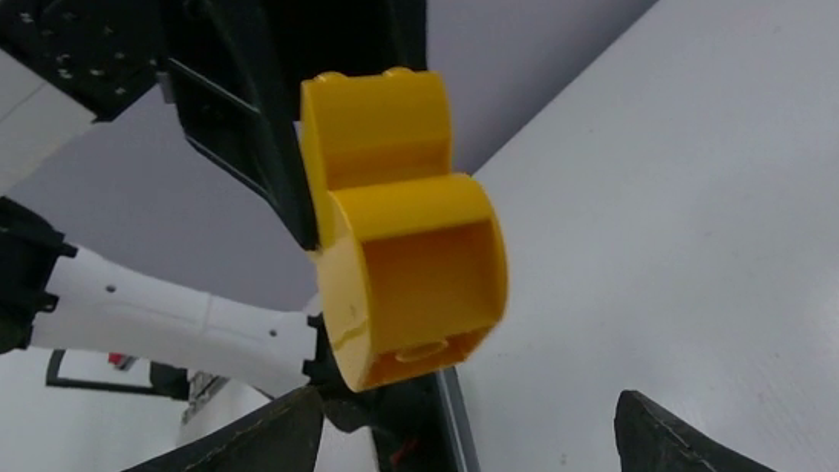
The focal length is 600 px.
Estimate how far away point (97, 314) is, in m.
0.429
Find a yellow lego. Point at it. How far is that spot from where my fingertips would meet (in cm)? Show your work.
Where the fingertips would meet: at (466, 400), depth ≈ 14.9 cm
Yellow lego: at (409, 259), depth ≈ 12.3 cm
Ahead = object depth - fingertip depth = 12.3 - 14.9 = -2.6 cm
Right of the fingertips ≈ -1.1 cm
Down from the fingertips ≈ -3.2 cm
Straight-line distance = sqrt(ahead^2 + right^2 + down^2) = sqrt((-2.6)^2 + (-1.1)^2 + (-3.2)^2) = 4.3 cm
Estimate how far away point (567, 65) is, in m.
0.705
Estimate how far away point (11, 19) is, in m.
0.242
